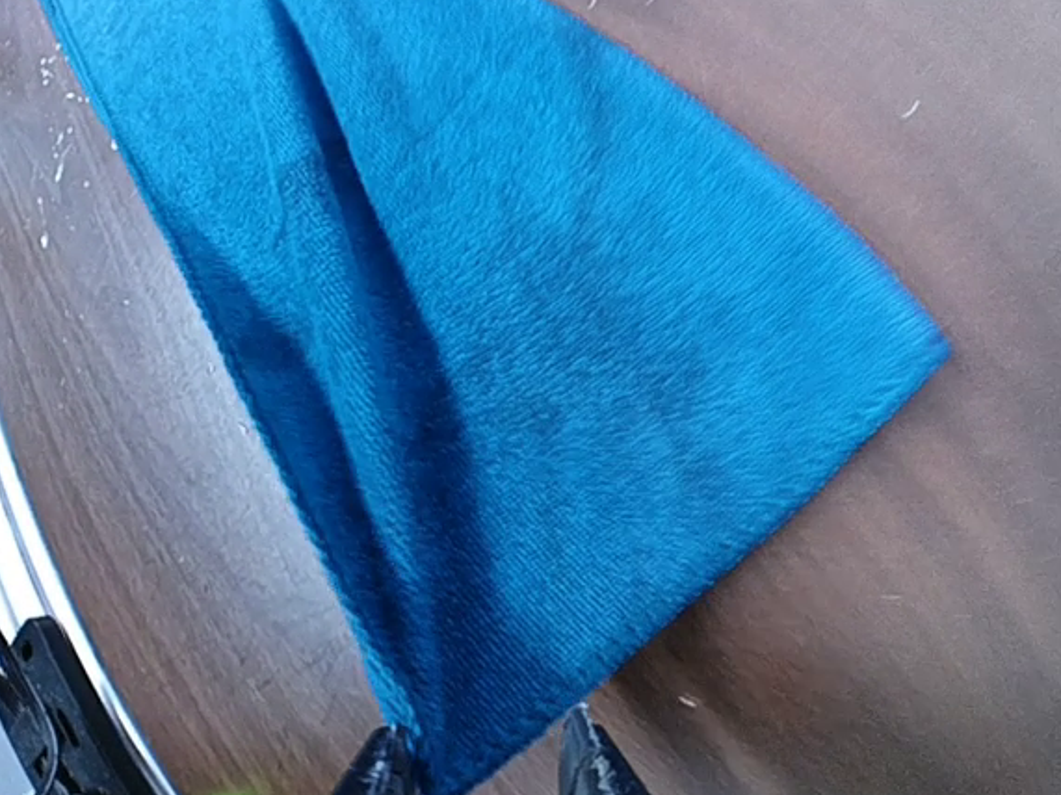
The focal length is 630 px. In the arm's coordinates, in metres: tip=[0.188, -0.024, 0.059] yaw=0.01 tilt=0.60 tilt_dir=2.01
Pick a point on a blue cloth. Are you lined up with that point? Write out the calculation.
Blue cloth: pixel (549, 342)
Spot straight below the gripper: (537, 688)
Error right in the picture ~ 0.004 m
Error up in the picture ~ 0.077 m
Picture right, in the arm's axes = (cos(yaw), sin(yaw)) = (cos(0.01), sin(0.01)) = (1.000, 0.010)
Picture up, in the arm's axes = (-sin(yaw), cos(yaw)) = (-0.010, 1.000)
Move = error right * picture right + error up * picture up = 0.004 * (1.000, 0.010) + 0.077 * (-0.010, 1.000) = (0.003, 0.077) m
Goal = tip + move = (0.188, -0.024) + (0.003, 0.077) = (0.191, 0.053) m
Length of the move = sqrt(0.003**2 + 0.077**2) = 0.077 m
Lined up (within 0.02 m)? 0.077 >= 0.02, so no
